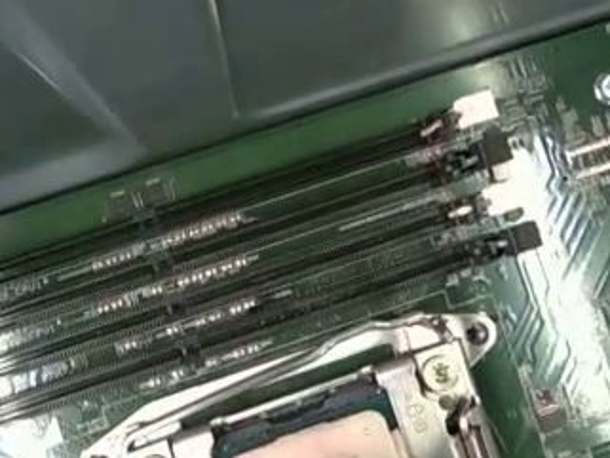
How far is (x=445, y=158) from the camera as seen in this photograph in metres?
0.18

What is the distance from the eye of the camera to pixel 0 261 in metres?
0.17

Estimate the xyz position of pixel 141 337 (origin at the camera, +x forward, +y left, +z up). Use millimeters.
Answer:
(176, 38, -25)

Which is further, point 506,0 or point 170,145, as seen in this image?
point 170,145

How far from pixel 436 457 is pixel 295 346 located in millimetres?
41

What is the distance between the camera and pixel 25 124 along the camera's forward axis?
0.13 metres

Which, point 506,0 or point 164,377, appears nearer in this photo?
point 506,0

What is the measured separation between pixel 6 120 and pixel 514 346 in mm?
123

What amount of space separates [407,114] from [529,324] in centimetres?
5.8

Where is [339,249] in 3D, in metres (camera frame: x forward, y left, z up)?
(0.179, -0.008, -0.005)

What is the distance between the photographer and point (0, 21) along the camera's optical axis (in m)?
0.09

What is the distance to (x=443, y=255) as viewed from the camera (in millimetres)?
179

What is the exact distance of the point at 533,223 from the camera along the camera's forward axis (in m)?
0.17

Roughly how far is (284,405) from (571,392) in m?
0.07

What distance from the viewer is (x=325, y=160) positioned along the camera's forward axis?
18.0 cm

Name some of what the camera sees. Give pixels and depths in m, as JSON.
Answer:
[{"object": "cpu cover", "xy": [457, 438], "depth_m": 0.173}]

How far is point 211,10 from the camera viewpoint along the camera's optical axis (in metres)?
0.11
